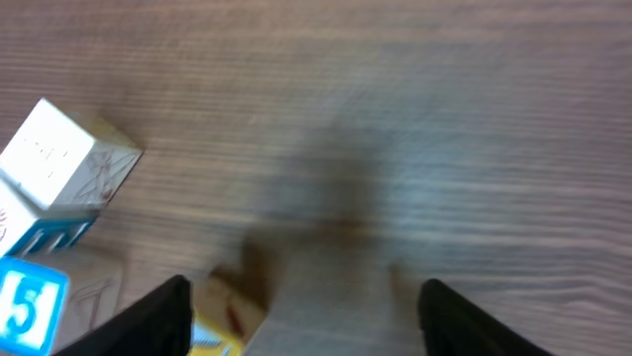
Check whether the white cube at column 69, row 158 lies right of the TCP. (yes/no)
no
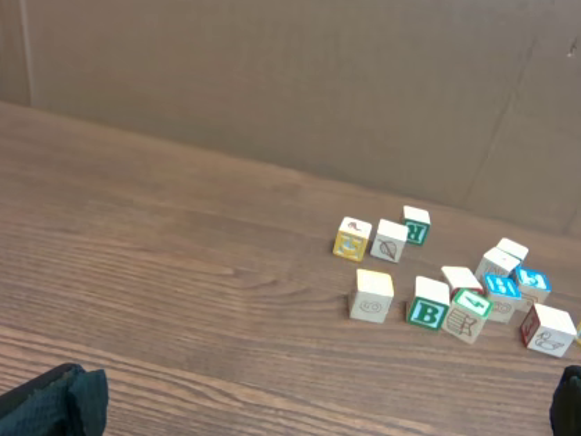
Check whether the white cube at column 547, row 328 lies right of the TCP. (yes/no)
yes
